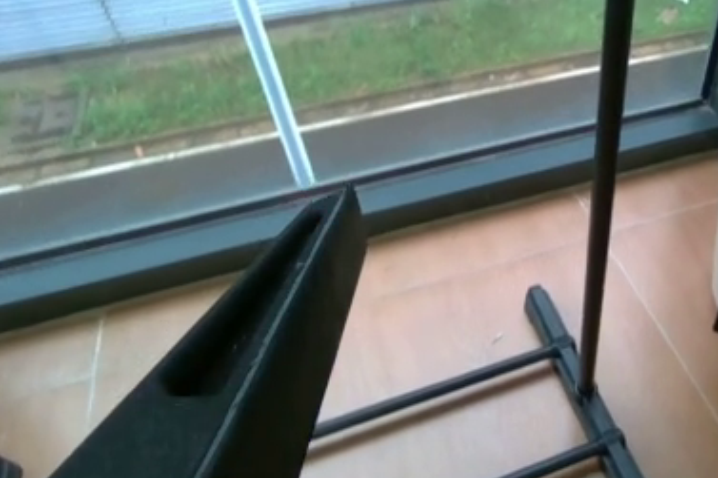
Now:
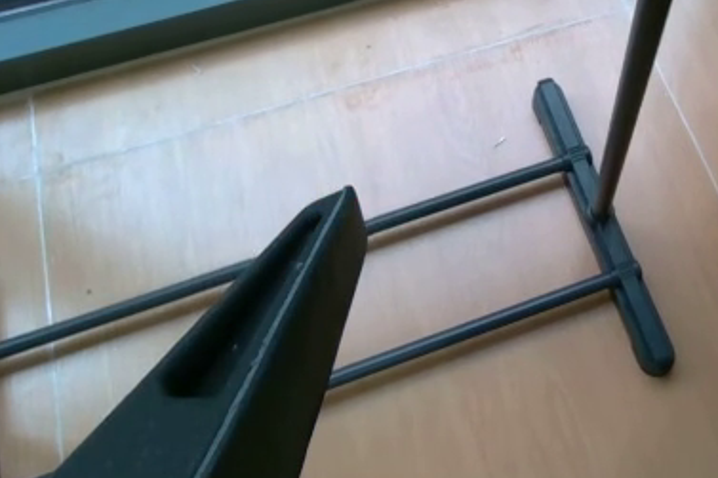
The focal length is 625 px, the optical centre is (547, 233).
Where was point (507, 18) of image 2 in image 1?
[501, 243]
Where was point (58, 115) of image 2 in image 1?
[122, 326]
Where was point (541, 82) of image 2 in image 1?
[531, 289]
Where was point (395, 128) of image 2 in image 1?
[408, 329]
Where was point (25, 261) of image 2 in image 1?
[67, 451]
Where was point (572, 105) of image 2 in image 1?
[557, 305]
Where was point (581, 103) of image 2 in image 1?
[565, 305]
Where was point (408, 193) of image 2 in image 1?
[418, 380]
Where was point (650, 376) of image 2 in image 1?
out of view
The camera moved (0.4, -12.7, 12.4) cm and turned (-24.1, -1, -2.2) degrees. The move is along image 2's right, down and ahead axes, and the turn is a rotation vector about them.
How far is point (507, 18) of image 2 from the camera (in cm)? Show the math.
Match in image 1: (501, 243)
Lens distortion: small
With the camera's turn undone = (501, 243) rotated by (24.1, 1, 2.2) degrees = (514, -36)
Shift in y = -36 - 18 = -54 px
Pixels from centre = -36 - 233 = -269 px
Depth = (focal length * move down - pixels from centre * move ahead) / shift = (625 * (-12.7) - (-269) * 12.4) / (-54) = (-7937.5 - (-3335.6)) / (-54) = -4601.9 / (-54) = 85.2 cm
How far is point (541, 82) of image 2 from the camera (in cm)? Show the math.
Match in image 1: (531, 289)
Lens distortion: small
With the camera's turn undone = (531, 289) rotated by (24.1, 1, 2.2) degrees = (545, 18)
Shift in y = 18 - 82 = -64 px
Pixels from centre = 18 - 233 = -215 px
Depth = (focal length * move down - pixels from centre * move ahead) / shift = (625 * (-12.7) - (-215) * 12.4) / (-64) = (-7937.5 - (-2666)) / (-64) = -5271.5 / (-64) = 82.4 cm
